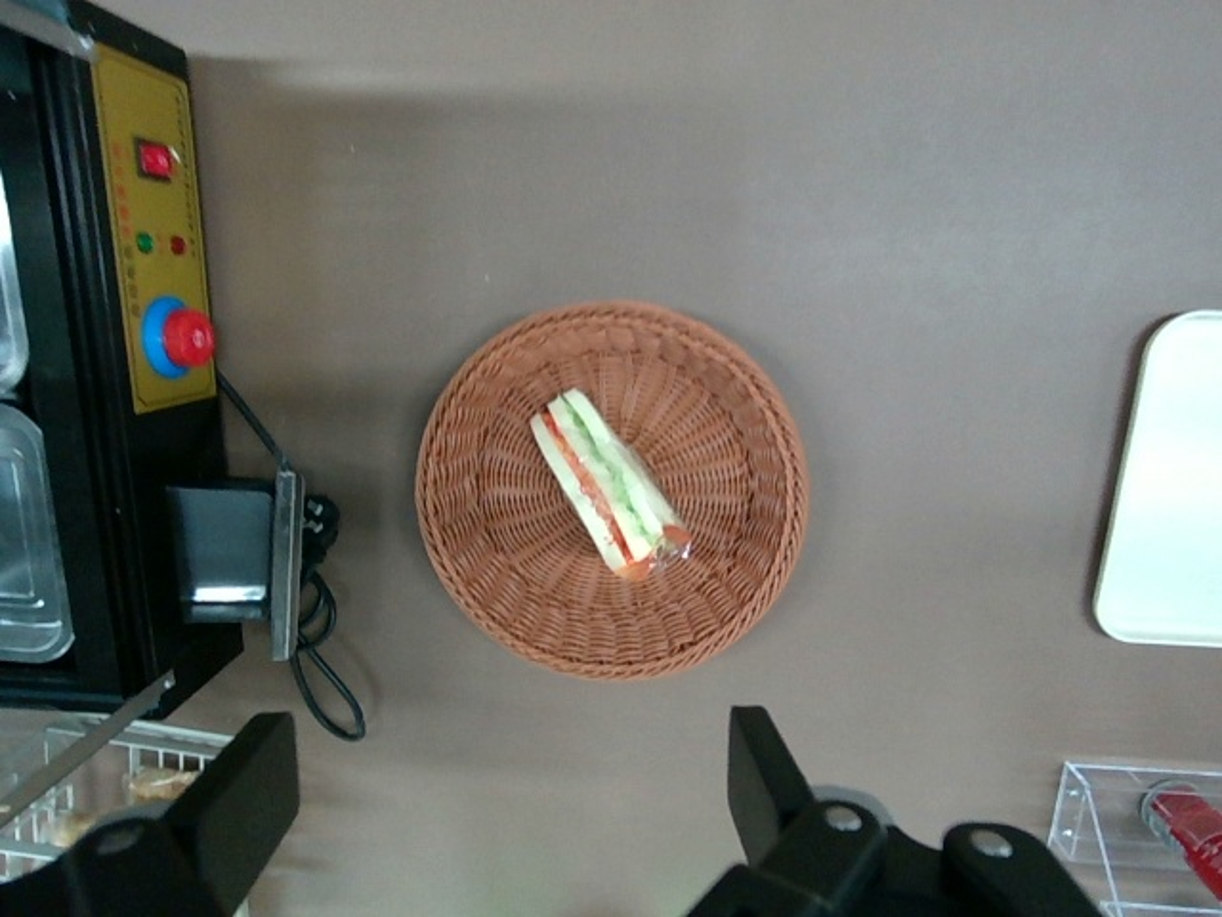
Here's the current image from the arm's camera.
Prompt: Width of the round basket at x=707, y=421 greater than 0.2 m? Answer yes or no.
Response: yes

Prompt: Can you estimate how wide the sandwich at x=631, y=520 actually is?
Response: around 6 cm

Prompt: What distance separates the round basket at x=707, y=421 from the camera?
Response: around 57 cm

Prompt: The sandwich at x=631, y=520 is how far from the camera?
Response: around 49 cm

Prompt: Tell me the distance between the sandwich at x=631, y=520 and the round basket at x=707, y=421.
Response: around 12 cm

